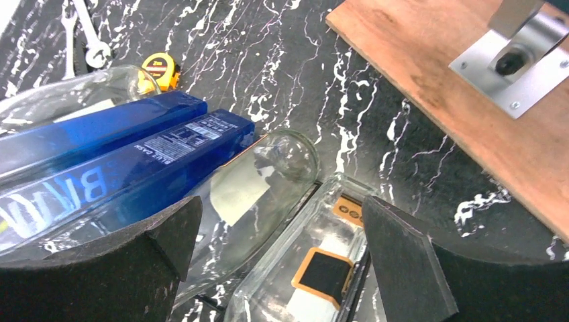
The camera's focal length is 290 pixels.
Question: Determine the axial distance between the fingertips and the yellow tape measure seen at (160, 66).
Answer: 32.2 centimeters

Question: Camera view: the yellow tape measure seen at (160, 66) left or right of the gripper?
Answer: left

